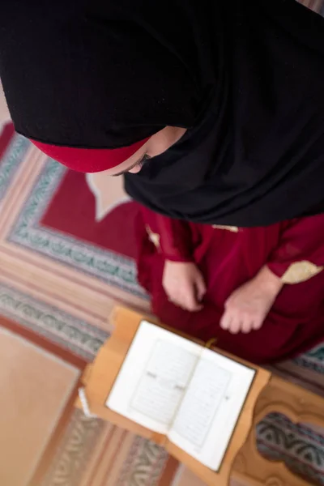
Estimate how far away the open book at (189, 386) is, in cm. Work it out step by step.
Opposite edges: (120, 368), (237, 421)
True size ≈ 24.6 cm
Size in pixels = √((237 − 120)² + (421 − 368)²) = 128 px
Focal length ≈ 430 px
Distance = focal length × true size ÷ size in pixels = 430 × 24.6 ÷ 128 = 82.6 cm
